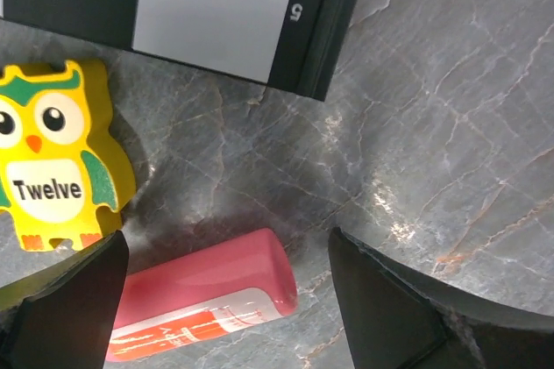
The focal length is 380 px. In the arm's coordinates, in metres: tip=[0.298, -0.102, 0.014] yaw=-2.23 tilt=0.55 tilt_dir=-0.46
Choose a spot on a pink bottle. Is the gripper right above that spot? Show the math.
Pink bottle: at (223, 288)
Spot straight below the gripper: (227, 240)
Offset right in the picture: about 0.002 m
Offset up in the picture: about -0.007 m
Picture right, in the arm's axes = (cos(yaw), sin(yaw)) = (cos(-2.23), sin(-2.23)) = (-0.612, -0.790)
Picture up, in the arm's axes = (-sin(yaw), cos(yaw)) = (0.790, -0.612)
Move = offset right * picture right + offset up * picture up = 0.002 * (-0.612, -0.790) + (-0.007) * (0.790, -0.612) = (-0.007, 0.003) m
New position = tip + move = (0.298, -0.102) + (-0.007, 0.003) = (0.291, -0.099) m
Length of the move = sqrt((-0.007)^2 + 0.003^2) = 0.008 m
Lined up (within 0.02 m)? 0.008 < 0.02, so yes
